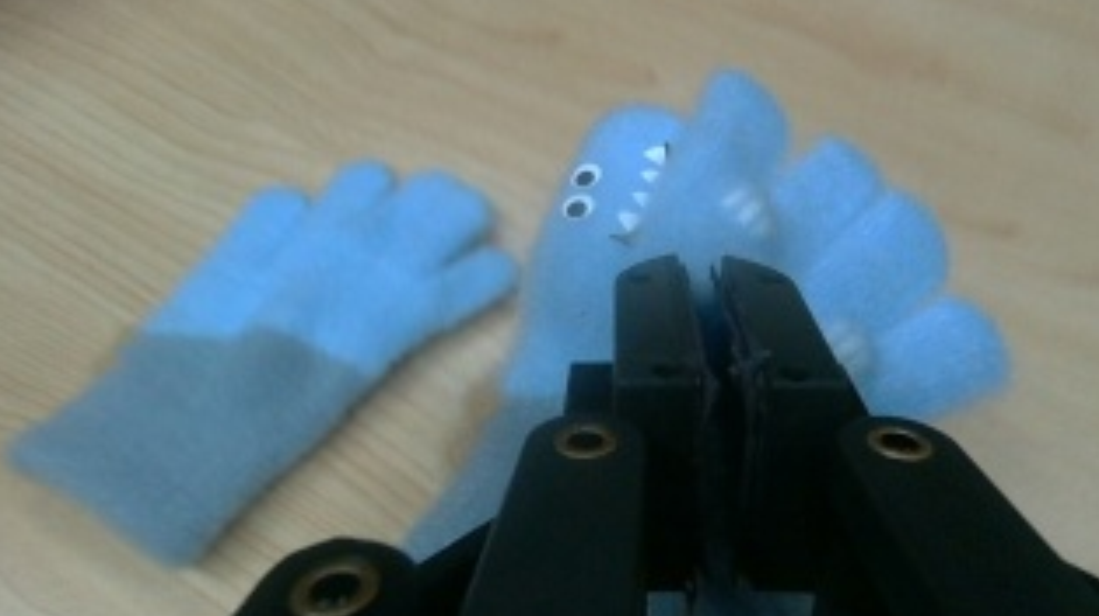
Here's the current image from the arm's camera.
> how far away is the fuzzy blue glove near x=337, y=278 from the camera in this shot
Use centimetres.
approximately 21.5 centimetres
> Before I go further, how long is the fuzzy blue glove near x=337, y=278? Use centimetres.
approximately 12.7 centimetres
